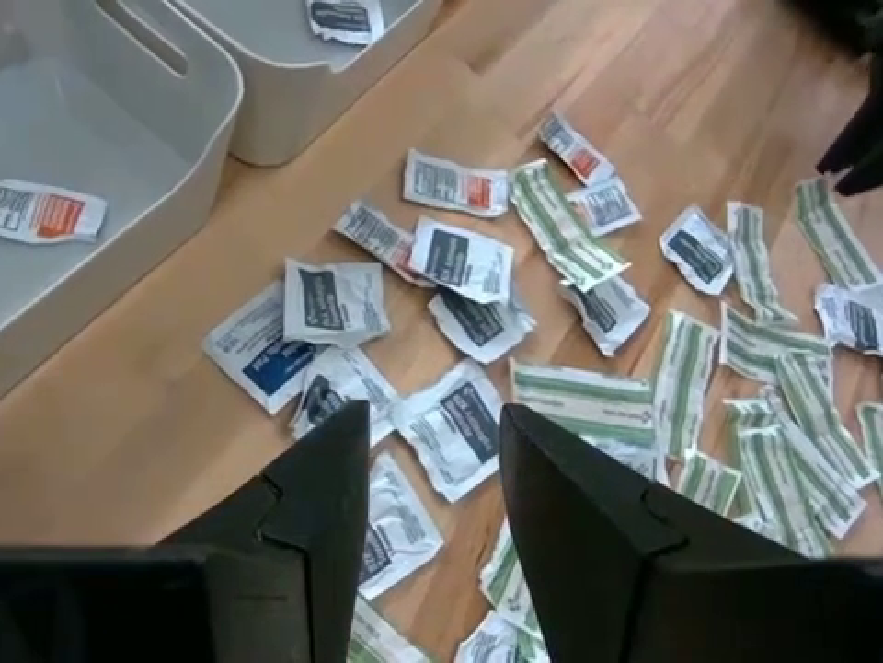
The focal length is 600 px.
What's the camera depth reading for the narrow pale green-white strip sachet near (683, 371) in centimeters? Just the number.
34.1
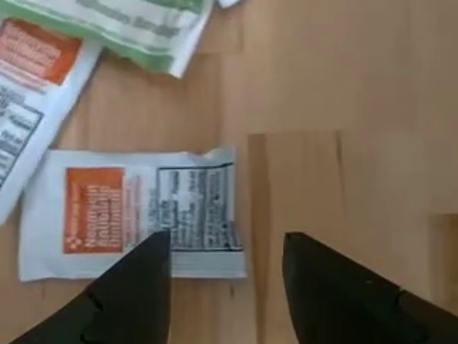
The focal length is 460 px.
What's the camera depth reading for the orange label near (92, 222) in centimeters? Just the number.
11.3
